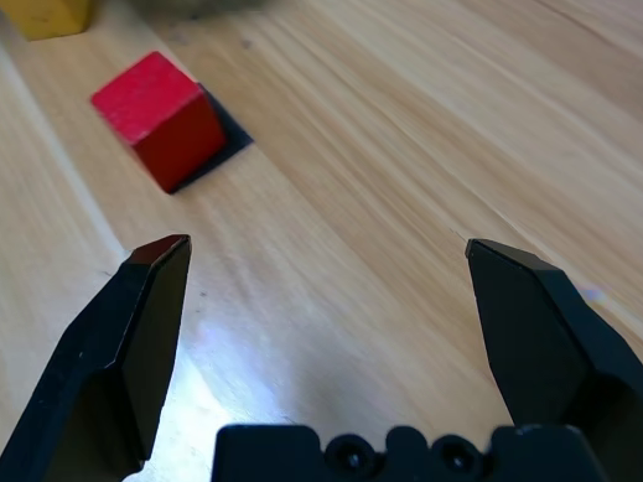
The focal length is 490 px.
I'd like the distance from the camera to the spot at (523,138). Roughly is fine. 0.23 m
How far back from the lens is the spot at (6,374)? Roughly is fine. 0.20 m
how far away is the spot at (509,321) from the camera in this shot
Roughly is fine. 0.11 m
